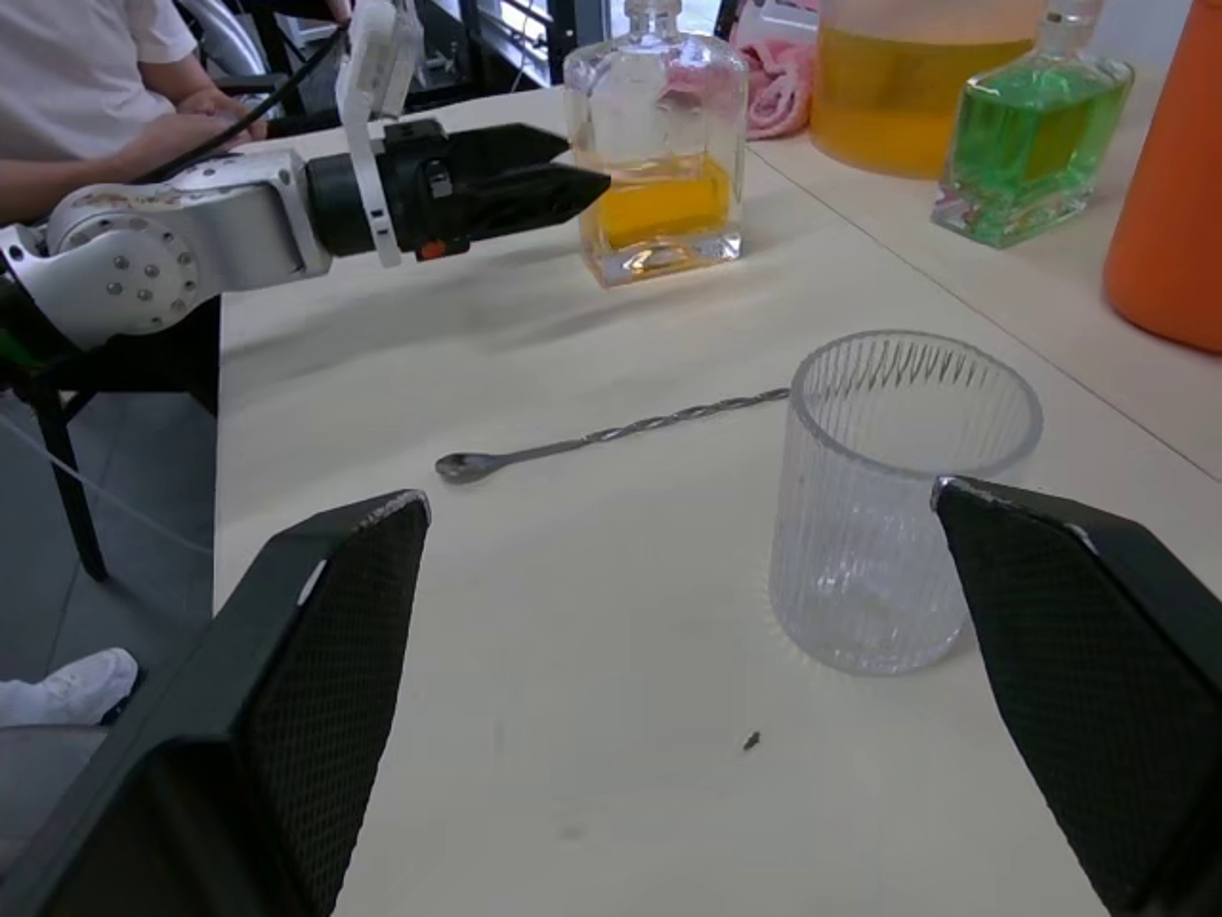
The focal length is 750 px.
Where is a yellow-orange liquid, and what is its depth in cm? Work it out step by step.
Position in the image: (884, 100)
Edges: (915, 177), (923, 43)
Span in the image = sqrt((923 - 915)^2 + (177 - 43)^2) = 134 px
Actual span: about 8.4 cm
Distance = focal length * actual span / span in the image = 750 * 8.4 / 134 = 47.0 cm
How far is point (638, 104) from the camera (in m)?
0.397
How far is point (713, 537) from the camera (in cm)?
29.9
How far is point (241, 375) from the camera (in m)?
0.393
